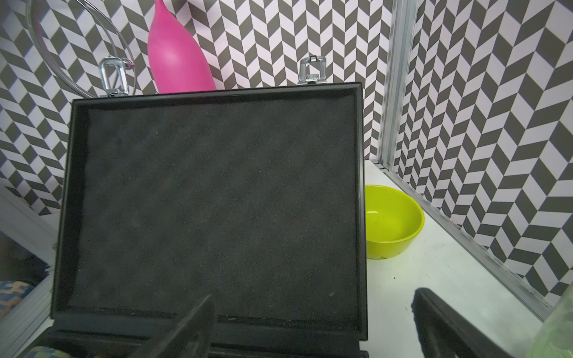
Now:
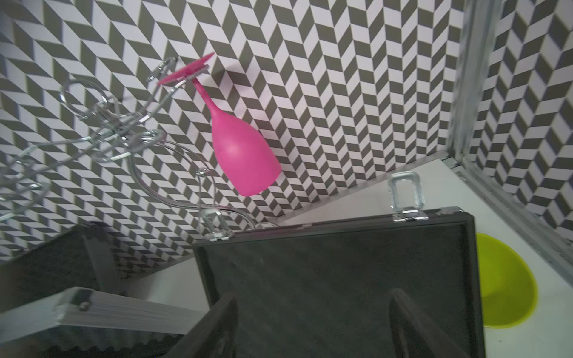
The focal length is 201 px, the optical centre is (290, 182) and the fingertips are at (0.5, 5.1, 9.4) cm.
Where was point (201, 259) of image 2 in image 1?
[78, 123]
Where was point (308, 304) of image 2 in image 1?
[196, 187]
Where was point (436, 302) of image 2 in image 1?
[327, 176]
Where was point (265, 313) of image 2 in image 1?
[141, 202]
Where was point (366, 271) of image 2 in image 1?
[267, 142]
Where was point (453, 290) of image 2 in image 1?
[343, 163]
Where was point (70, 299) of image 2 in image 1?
out of view
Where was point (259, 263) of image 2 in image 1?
[152, 136]
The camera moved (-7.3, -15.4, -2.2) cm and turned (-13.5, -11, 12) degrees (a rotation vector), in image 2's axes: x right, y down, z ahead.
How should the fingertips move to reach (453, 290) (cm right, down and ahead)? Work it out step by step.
Same point in image 1: (343, 163)
Lens distortion: small
Corrected for the turn = (343, 163) rotated by (13.5, 11, -12) degrees = (380, 93)
Shift in y = 93 - 290 = -197 px
Pixels from centre = 93 - 182 = -89 px
Depth = (focal length * move down - pixels from centre * move ahead) / shift = (201 * (-15.4) - (-89) * (-2.2)) / (-197) = (-3095.4 - 195.8) / (-197) = -3291.2 / (-197) = 16.7 cm
Right of the camera ≈ 13.5 cm
Down from the camera ≈ 8.4 cm
Offset = (right, down, depth) - fingertips = (13.5, 8.4, 16.7) - (0.5, 5.1, 9.4) = (13.0, 3.3, 7.3) cm
If I closed now, would that point be between the fingertips? no
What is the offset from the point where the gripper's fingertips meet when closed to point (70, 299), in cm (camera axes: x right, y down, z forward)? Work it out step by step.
Same point in image 1: out of view, so can't triangulate
Depth ≈ 20.1 cm
Right of the camera ≈ -22.1 cm
Down from the camera ≈ 10.9 cm
Offset = (right, down, depth) - fingertips = (-22.1, 10.9, 20.1) - (0.5, 5.1, 9.4) = (-22.6, 5.8, 10.7) cm
If I closed now, would that point be between the fingertips? no
